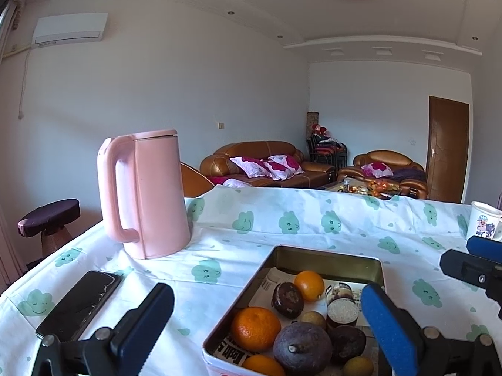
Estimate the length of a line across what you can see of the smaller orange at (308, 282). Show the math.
True size ≈ 4.1 cm
Edges: (301, 271), (319, 299)
Size in the image = √((319 − 301)² + (299 − 271)²) = 33 px
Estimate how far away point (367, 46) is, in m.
2.77
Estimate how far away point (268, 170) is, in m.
2.72
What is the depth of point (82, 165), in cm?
156.6
